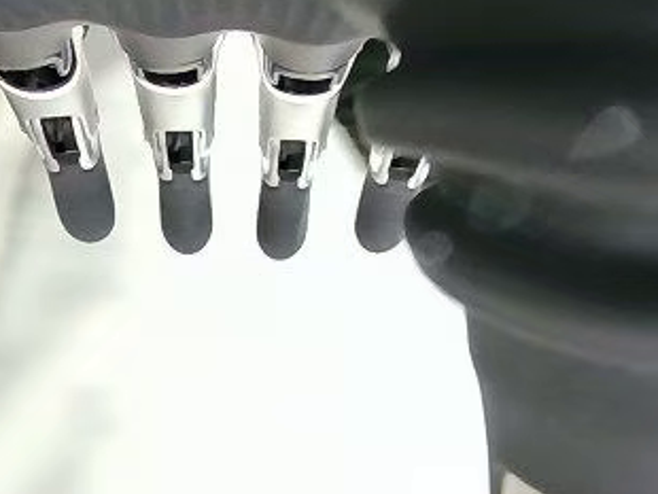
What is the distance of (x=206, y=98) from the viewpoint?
5.96 inches

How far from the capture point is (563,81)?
54 mm

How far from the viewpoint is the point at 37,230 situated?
516 millimetres

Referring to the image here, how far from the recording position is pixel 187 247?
190 mm

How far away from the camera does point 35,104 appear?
0.131 m

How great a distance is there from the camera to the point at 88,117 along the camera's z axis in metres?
0.146

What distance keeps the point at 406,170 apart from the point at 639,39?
0.097m

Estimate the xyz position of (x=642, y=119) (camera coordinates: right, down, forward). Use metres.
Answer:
(0.020, -0.008, 0.051)

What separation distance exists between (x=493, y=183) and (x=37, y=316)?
0.453m

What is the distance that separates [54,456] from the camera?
0.382m

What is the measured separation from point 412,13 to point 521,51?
0.034 feet

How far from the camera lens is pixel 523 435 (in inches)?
2.55

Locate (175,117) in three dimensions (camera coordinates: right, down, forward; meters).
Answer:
(-0.034, -0.028, 0.148)

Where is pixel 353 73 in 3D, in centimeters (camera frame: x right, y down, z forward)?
(0.4, -3.9, 16.5)

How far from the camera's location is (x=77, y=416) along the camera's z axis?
15.78 inches
